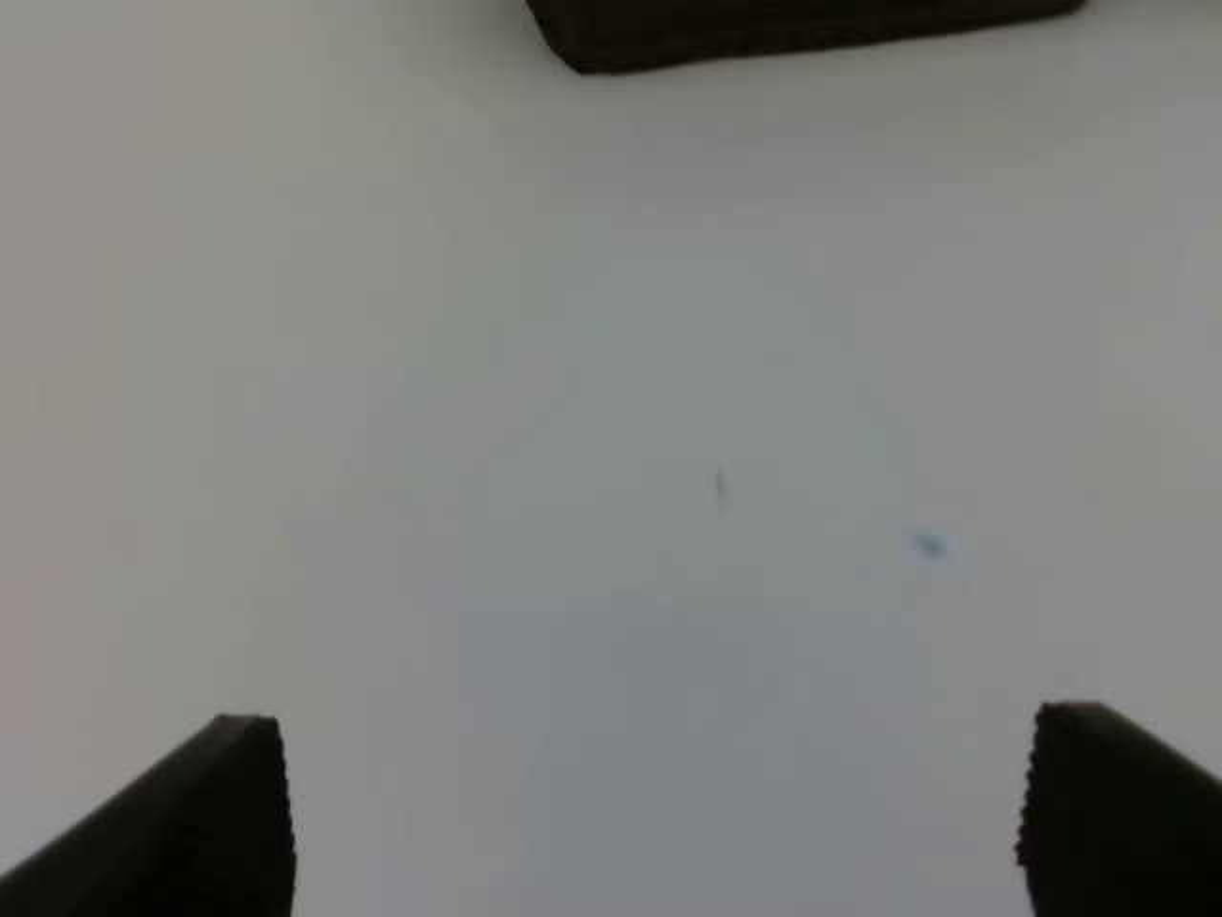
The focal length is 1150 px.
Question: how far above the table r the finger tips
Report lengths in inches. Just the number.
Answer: 9.4

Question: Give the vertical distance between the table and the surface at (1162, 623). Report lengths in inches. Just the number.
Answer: 0.0

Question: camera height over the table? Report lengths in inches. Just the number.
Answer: 14.3

